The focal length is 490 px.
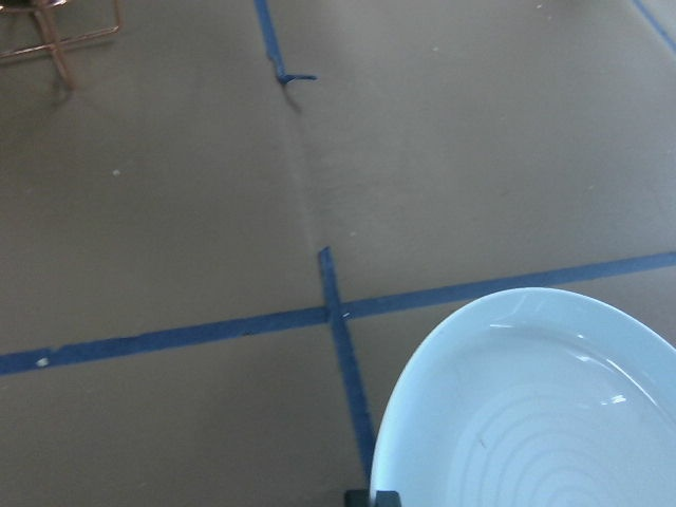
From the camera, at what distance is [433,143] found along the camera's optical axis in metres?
0.35

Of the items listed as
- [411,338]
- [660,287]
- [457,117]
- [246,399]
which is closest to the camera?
[246,399]

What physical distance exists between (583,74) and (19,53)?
446 millimetres

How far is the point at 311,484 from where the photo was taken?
22.3cm

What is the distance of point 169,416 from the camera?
22.5cm

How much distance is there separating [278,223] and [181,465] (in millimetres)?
139

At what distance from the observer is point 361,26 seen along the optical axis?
1.348 feet

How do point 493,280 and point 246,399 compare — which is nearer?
point 246,399

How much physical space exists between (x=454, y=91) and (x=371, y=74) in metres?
0.07

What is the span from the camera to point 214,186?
0.974ft

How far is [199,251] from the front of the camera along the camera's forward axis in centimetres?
27.2

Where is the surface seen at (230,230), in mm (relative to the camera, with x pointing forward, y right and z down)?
(283, -62, -15)

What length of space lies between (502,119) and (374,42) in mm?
121

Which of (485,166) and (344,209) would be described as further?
(485,166)

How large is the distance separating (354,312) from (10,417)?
16.7 cm

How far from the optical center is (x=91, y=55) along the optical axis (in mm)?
334

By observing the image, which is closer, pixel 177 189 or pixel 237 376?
pixel 237 376

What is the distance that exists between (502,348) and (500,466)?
5.2cm

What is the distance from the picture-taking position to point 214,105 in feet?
1.09

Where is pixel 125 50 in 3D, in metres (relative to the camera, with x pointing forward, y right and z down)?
(0.343, -0.149, -0.144)

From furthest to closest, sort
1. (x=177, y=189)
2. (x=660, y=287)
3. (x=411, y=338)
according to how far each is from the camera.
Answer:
(x=660, y=287), (x=177, y=189), (x=411, y=338)

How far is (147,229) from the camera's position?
0.897ft

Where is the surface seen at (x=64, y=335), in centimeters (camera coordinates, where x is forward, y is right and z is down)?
(23.5, -13.1, 3.8)
